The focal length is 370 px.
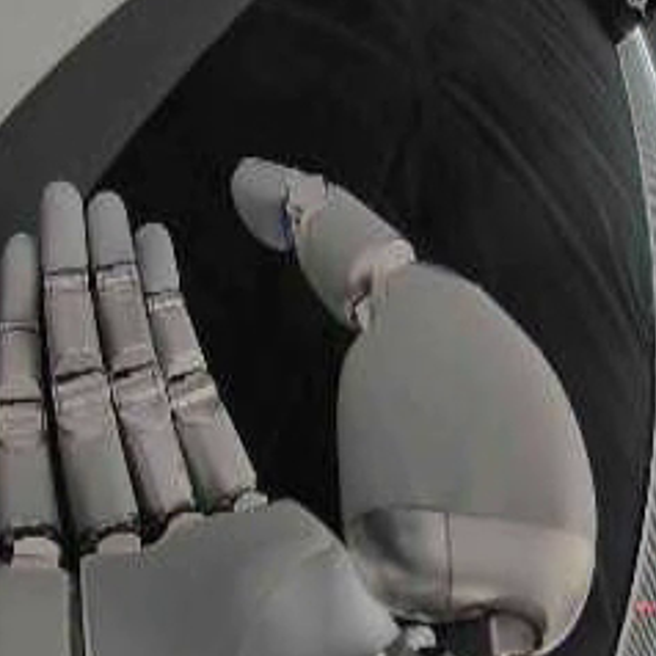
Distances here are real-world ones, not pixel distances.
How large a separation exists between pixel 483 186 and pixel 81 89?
3.125 ft

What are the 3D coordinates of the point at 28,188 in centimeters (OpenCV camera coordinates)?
(-16.4, -6.0, 15.3)

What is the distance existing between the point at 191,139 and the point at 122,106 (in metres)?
0.42

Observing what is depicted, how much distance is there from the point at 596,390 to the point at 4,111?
1.37 m

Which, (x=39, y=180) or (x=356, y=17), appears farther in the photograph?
(x=356, y=17)

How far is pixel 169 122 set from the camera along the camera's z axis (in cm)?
56.4

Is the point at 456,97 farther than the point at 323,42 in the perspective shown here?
Yes

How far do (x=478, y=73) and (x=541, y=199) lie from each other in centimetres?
37.1

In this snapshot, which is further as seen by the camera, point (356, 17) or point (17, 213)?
point (356, 17)

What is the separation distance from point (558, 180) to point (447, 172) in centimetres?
57.6

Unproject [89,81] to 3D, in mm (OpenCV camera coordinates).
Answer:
(-130, -110, 156)

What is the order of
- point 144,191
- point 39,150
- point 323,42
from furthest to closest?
point 323,42, point 144,191, point 39,150

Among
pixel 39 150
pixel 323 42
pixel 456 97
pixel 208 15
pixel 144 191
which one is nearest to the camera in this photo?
pixel 39 150

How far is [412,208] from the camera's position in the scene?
2.550 feet

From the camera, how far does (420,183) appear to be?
80.1 cm

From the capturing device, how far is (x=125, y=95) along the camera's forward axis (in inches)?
7.79

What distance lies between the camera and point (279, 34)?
70.5cm

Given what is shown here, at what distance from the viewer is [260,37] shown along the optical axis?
0.68 m

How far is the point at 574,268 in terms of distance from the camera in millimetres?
1064

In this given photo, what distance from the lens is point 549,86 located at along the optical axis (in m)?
1.24

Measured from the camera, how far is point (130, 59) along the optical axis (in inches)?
7.09

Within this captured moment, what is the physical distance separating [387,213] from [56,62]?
2.222ft

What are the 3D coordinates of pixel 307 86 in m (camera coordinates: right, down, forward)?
(-0.034, -0.406, 0.708)
